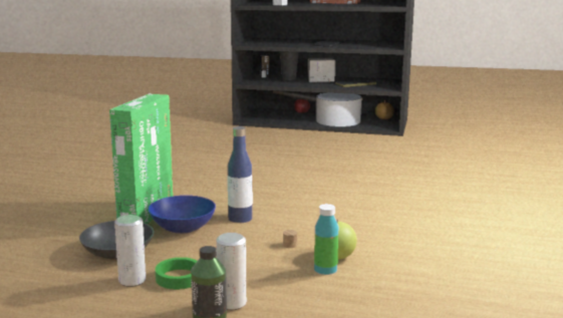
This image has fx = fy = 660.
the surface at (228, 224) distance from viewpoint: 1.6 m
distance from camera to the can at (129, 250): 1.3 m
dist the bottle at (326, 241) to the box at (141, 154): 0.5 m
